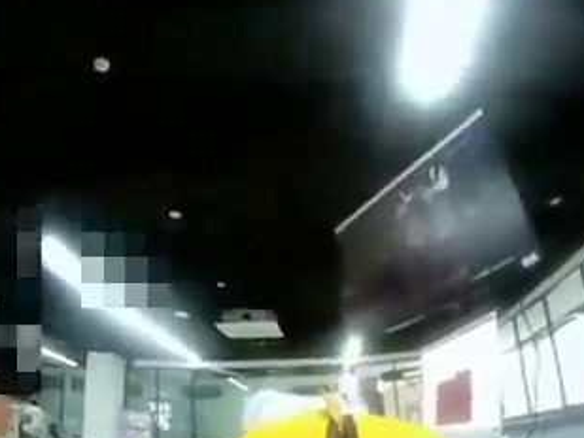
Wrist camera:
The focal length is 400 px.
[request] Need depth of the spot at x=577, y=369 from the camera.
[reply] 3.62 metres
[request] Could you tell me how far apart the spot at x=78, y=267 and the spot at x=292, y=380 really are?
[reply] 3.21 metres
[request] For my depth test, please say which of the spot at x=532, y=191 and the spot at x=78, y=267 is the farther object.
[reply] the spot at x=78, y=267
